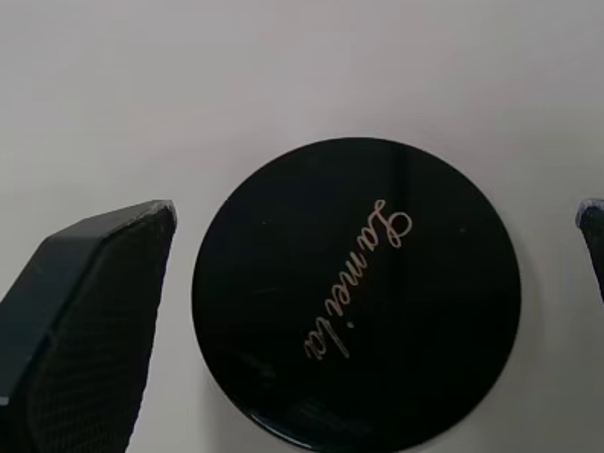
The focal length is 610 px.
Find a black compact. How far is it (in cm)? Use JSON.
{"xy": [357, 289], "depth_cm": 9.1}
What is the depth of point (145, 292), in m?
0.086
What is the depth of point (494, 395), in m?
0.098
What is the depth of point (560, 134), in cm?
12.7
